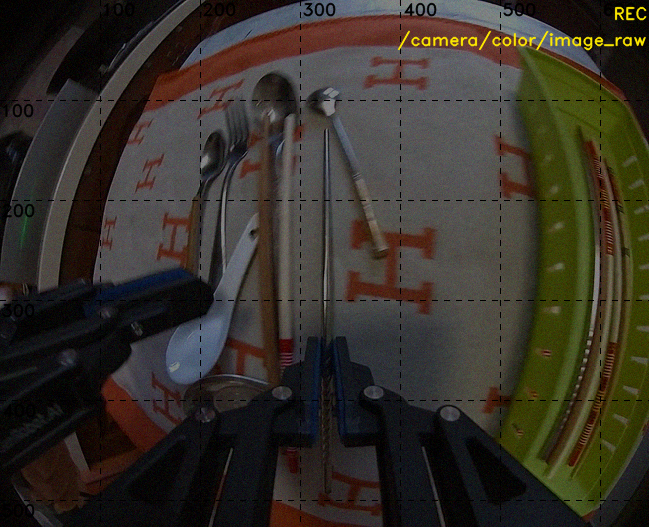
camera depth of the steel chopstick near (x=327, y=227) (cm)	13.0
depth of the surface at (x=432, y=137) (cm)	11.7
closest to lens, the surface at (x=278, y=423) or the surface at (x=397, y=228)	surface at (x=278, y=423)
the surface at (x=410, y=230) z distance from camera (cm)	11.8
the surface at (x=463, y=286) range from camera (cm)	10.8
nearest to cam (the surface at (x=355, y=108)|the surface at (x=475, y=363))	surface at (x=475, y=363)
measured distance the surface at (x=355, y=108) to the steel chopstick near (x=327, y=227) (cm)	8.6
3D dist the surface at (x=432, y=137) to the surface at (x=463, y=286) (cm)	8.7
